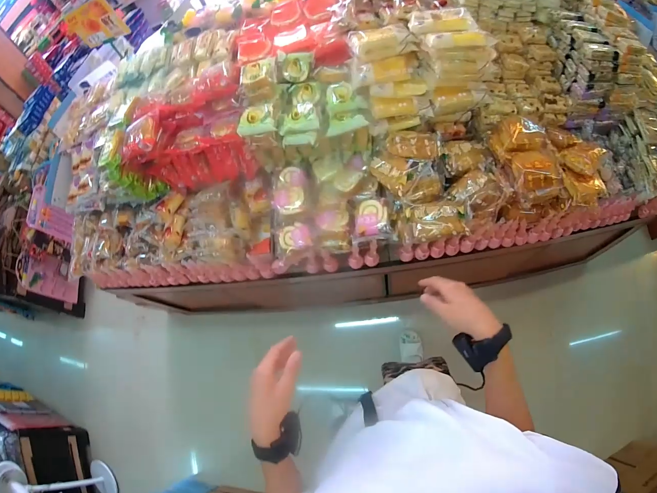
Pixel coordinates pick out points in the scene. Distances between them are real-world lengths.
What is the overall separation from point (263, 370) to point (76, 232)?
1022mm

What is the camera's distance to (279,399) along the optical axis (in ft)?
1.328

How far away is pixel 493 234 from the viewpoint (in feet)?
2.434

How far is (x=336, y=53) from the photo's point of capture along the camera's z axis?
696 mm

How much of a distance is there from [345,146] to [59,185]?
1.147 meters

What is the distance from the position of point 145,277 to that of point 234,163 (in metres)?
0.495

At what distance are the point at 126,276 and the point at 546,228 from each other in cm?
134.1

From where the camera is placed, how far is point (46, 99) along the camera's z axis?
1.432m

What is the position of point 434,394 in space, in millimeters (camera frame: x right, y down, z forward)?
(192, 271, 499)

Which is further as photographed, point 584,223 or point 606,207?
point 584,223

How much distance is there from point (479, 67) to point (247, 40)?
637mm

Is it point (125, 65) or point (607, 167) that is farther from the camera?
point (125, 65)

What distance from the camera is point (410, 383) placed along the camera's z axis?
0.554 meters

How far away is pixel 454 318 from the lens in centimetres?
43.3

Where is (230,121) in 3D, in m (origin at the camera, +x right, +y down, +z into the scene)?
(-0.248, -0.314, 0.715)

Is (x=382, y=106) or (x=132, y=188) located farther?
(x=132, y=188)

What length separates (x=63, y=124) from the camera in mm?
879

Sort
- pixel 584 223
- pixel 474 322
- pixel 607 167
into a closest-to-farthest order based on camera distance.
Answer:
pixel 474 322 → pixel 607 167 → pixel 584 223

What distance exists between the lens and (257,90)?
0.689m

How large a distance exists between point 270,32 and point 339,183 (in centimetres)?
49.6

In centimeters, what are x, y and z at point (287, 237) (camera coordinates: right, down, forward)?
(-10.0, -2.1, 76.5)

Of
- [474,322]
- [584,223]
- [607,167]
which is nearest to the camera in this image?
[474,322]

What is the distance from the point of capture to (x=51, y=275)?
154.9 cm
